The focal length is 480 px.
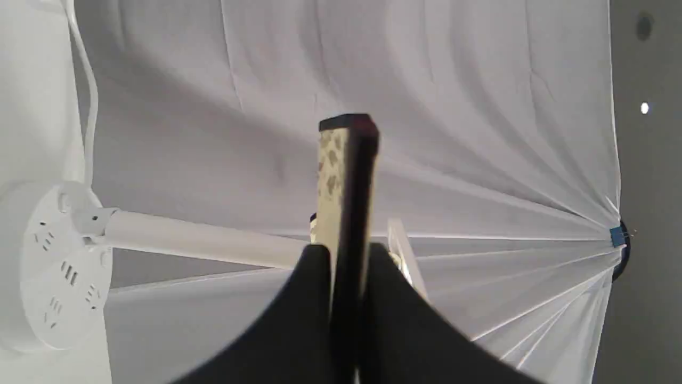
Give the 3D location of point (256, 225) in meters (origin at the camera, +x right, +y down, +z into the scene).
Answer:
(-0.209, 0.164, 1.271)

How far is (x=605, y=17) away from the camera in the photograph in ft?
4.316

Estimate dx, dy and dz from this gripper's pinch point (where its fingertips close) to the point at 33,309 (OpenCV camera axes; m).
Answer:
(-0.231, 0.081, 0.246)

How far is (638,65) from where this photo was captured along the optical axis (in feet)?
4.140

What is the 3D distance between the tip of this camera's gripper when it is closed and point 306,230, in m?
1.171

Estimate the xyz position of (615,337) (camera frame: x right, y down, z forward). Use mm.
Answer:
(820, 508, 1417)

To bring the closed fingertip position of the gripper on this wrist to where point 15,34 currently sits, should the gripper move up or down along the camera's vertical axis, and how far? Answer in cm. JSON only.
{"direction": "up", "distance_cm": 14.0}

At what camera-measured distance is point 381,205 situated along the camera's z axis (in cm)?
128.5

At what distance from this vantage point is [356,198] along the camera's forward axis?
9.1 centimetres

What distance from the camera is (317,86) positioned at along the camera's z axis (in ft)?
4.219

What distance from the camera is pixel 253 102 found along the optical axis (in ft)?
4.172

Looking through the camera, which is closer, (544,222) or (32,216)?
(32,216)

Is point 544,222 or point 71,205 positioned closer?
point 71,205

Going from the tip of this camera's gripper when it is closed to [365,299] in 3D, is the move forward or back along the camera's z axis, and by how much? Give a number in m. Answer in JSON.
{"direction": "back", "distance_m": 0.029}

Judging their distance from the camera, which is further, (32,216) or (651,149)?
(651,149)

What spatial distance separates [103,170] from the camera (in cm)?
122.4

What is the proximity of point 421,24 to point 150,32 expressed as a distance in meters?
0.707

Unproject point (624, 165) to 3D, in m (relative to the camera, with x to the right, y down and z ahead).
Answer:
(0.789, 0.003, 1.322)

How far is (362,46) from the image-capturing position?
1282mm

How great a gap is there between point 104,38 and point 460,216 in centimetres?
103.3

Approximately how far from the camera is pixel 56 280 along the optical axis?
1.305ft

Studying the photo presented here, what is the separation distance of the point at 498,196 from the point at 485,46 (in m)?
0.404

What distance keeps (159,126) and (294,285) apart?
124.1 centimetres

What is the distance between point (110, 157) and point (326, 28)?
2.139 feet

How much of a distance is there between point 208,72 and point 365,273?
4.059 feet
